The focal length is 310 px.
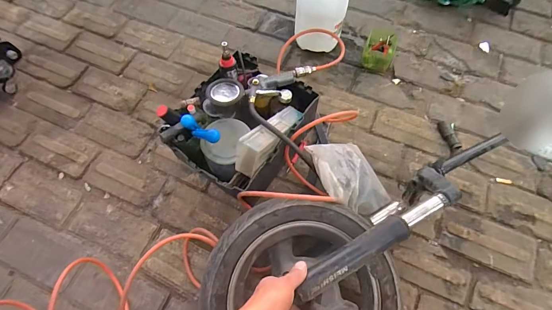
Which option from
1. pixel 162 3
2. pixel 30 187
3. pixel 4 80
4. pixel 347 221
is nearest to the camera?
pixel 347 221

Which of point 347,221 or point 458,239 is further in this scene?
point 458,239

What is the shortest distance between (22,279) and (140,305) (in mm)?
270

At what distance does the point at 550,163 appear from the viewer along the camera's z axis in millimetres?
736

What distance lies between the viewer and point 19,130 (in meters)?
0.799

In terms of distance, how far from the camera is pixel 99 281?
66.1cm

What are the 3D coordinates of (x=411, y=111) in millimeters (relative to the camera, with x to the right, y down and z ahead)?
(351, -112, 814)

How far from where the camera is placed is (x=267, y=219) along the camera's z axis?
55.2 centimetres

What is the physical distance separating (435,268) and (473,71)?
55.3cm

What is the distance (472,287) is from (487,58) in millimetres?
619

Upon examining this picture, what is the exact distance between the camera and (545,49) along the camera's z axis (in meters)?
0.872

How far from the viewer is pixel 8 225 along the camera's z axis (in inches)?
27.70

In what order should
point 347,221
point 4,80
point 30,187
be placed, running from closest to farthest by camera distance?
1. point 347,221
2. point 30,187
3. point 4,80

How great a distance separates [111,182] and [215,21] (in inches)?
22.00

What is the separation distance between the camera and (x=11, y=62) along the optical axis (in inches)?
32.83

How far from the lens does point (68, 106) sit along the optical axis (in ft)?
2.727

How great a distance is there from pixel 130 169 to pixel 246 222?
1.229ft

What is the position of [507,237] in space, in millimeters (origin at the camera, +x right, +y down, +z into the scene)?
(493, 176, 665)

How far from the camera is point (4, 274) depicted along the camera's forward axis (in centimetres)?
66.1

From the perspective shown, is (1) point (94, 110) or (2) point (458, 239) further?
(1) point (94, 110)

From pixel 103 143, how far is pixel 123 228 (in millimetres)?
231

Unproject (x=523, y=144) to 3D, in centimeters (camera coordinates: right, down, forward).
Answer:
(60.7, -2.5, 76.7)

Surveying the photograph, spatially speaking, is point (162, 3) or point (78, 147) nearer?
point (78, 147)
